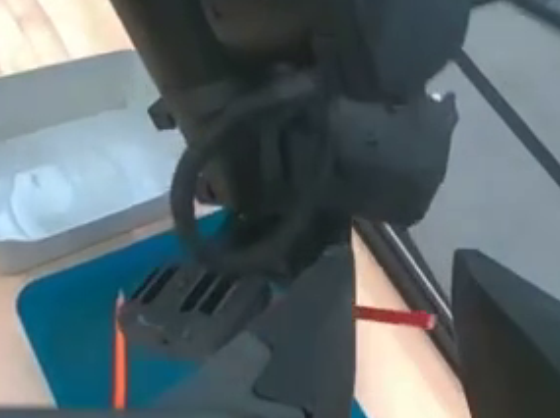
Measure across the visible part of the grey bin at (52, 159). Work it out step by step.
Actual span ≈ 15.4 cm
Edge pixels: (25, 71), (89, 244)
Apparent span = √((89 - 25)² + (244 - 71)²) = 184 px
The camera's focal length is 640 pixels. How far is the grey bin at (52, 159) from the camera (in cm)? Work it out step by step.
Distance = focal length × actual span / apparent span = 640 × 15.4 / 184 = 53.6 cm
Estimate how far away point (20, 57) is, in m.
0.619
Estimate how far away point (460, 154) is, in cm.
192.5
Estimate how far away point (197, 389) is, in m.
0.062
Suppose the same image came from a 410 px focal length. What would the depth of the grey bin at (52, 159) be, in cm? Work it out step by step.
Distance = focal length × actual span / apparent span = 410 × 15.4 / 184 = 34.3 cm
